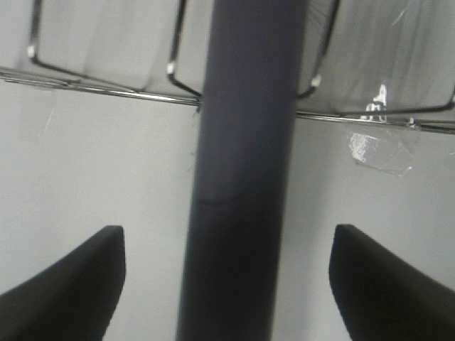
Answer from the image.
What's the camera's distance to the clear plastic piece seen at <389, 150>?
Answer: 20.1 centimeters.
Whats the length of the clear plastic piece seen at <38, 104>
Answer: 3.1 centimeters.
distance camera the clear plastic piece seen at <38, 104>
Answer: 20.7 centimeters.
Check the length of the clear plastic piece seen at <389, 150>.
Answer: 3.6 centimeters.
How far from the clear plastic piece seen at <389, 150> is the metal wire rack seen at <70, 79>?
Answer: 18.5 centimeters.
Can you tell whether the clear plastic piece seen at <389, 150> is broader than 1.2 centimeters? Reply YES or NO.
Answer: YES.
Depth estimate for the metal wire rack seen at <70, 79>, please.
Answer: 20.3 centimeters.
